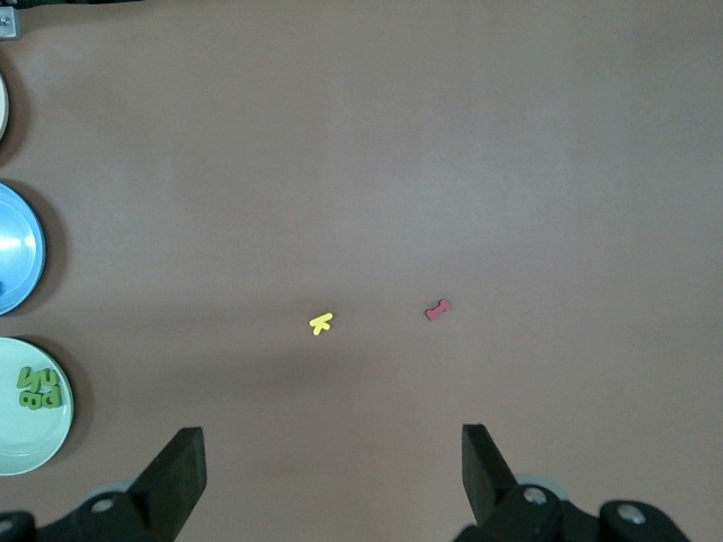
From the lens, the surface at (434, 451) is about 62 cm away.
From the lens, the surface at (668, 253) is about 59 cm away.
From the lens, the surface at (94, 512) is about 10 cm away.
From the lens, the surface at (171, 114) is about 60 cm away.
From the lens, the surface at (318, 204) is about 60 cm away.
